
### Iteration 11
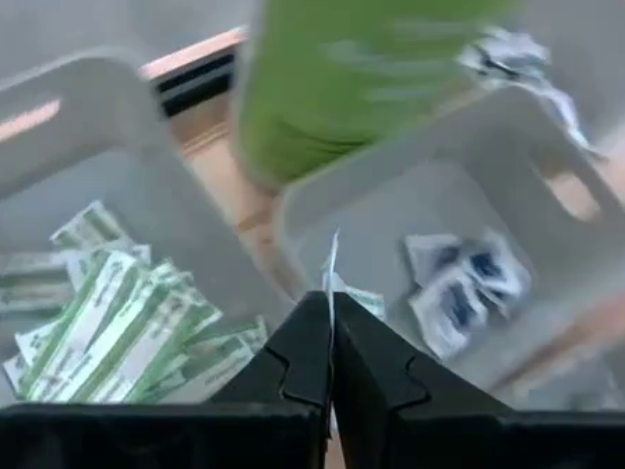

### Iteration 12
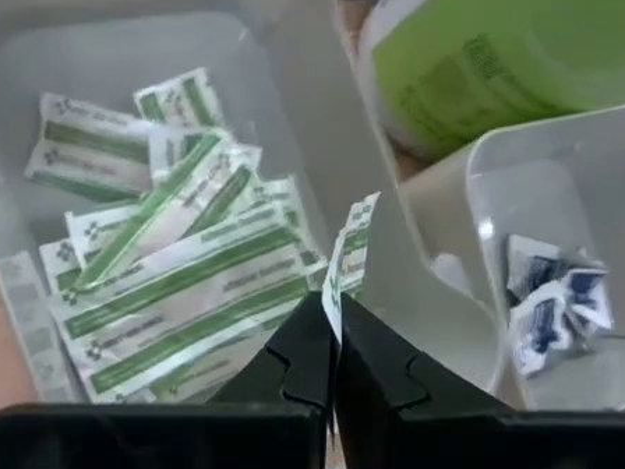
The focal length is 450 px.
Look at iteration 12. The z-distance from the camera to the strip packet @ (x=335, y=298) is 10 centimetres.
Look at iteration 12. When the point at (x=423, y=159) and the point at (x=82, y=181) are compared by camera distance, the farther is the point at (x=423, y=159).
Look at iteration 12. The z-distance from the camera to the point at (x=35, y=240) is 16 centimetres.
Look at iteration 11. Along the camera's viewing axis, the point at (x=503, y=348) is 30 centimetres out.
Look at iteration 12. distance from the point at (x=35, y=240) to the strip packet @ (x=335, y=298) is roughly 12 centimetres
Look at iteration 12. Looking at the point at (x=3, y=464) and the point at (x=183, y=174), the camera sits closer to the point at (x=3, y=464).
